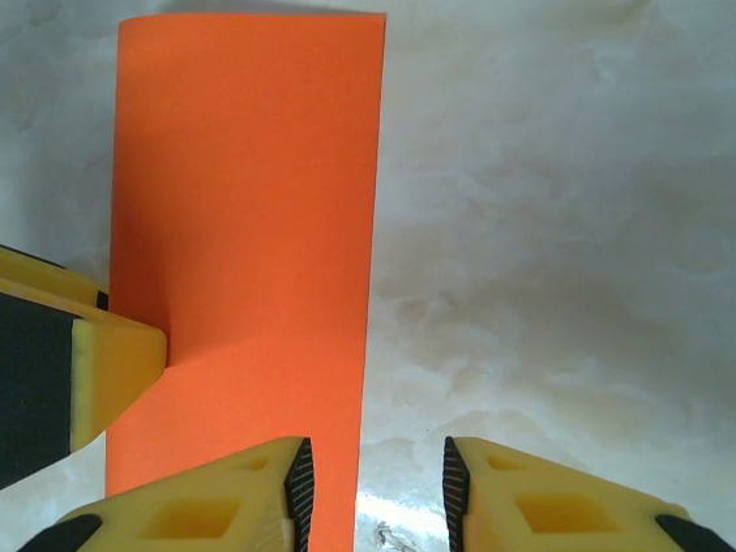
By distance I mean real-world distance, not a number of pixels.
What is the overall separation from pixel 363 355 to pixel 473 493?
83 millimetres

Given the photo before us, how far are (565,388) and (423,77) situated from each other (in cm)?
9.1

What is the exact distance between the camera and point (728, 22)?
11.0 centimetres

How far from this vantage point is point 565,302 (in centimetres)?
12.7

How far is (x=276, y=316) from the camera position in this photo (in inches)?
6.33

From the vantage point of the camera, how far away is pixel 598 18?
12.2cm

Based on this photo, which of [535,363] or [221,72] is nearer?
[535,363]

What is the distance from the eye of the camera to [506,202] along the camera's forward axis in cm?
13.3

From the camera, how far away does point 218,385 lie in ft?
0.552

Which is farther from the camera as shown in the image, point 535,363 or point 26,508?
point 26,508

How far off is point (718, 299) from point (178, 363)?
15.5 centimetres

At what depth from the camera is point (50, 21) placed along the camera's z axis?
0.215 m

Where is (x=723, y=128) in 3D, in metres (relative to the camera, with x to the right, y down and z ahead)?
(0.079, -0.033, 0.111)

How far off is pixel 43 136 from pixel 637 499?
24.8 cm

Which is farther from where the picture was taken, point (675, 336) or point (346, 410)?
point (346, 410)

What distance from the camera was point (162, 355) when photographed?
0.539ft

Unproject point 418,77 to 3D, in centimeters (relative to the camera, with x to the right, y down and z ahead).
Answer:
(1.4, -5.6, 14.3)

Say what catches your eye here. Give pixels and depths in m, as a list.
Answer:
- paper [247,210]: 0.161 m
